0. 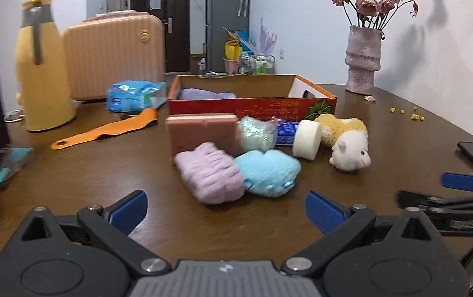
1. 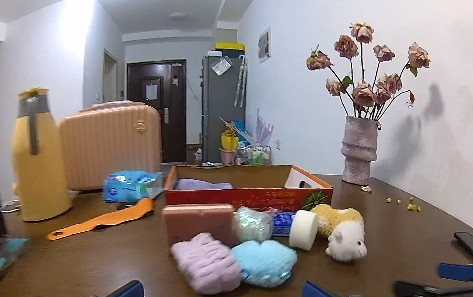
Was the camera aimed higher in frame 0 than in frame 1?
No.

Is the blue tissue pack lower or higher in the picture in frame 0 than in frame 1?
Higher.

